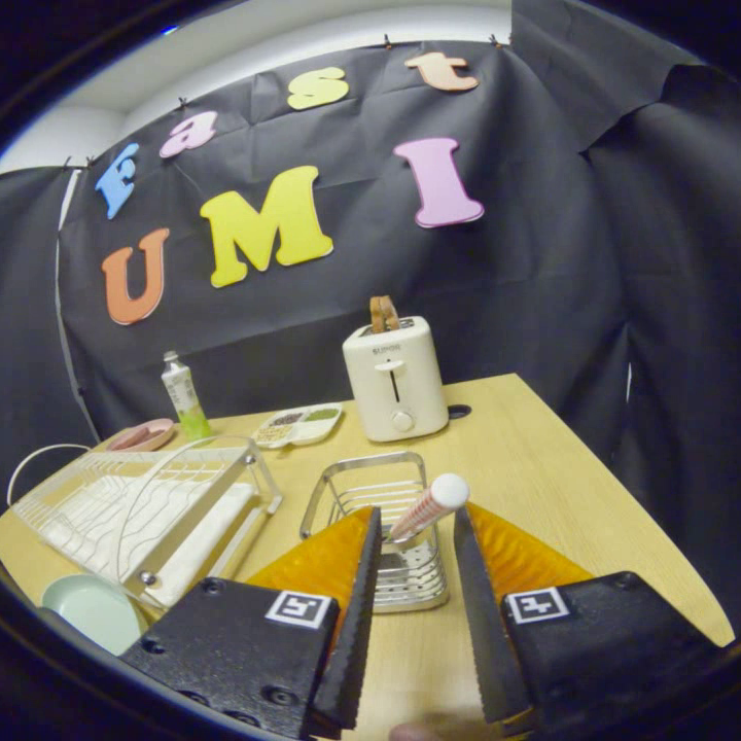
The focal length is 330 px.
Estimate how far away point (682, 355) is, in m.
0.553
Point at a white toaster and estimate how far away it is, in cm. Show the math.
Location: (391, 361)
Opposite edges: (352, 389), (438, 370)
Span in the image = sqrt((438 - 352)^2 + (389 - 370)^2) = 88 px
Real span: about 11.7 cm
Distance = focal length * real span / span in the image = 330 * 11.7 / 88 = 43.9 cm
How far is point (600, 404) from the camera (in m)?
0.814
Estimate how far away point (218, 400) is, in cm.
78.2
